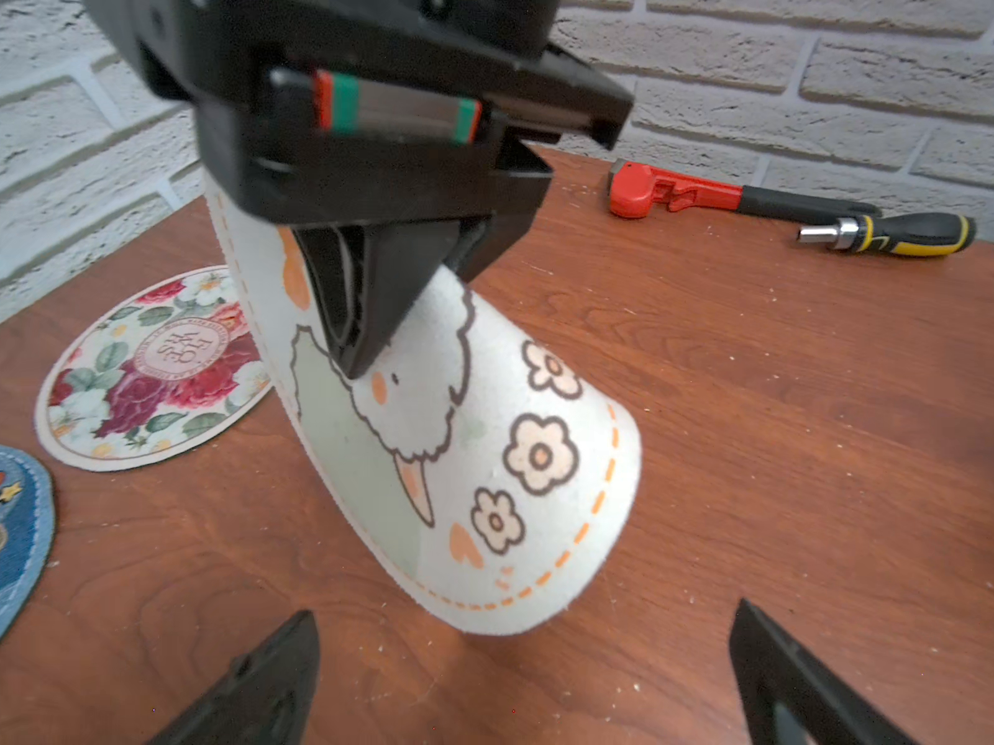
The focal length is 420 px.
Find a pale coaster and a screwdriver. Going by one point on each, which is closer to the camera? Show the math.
Pale coaster: at (522, 465), depth ~ 10.0 cm
Screwdriver: at (889, 233), depth ~ 31.2 cm
Comparison: 10.0 < 31.2
Answer: pale coaster
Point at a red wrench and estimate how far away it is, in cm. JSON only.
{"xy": [670, 194], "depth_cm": 36.9}
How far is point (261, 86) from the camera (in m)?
0.05
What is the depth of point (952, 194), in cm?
38.0
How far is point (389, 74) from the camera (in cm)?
6.2
